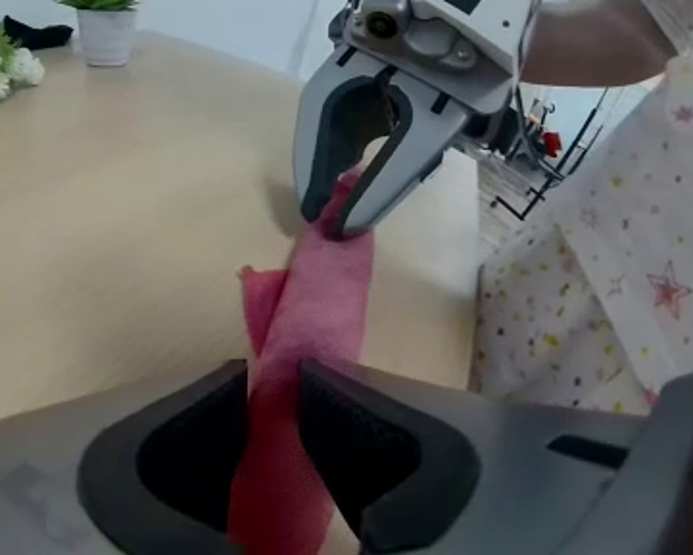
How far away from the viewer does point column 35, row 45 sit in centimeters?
24.4
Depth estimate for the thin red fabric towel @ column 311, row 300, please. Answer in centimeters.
15.0
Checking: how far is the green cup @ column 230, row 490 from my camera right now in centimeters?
Not in frame.
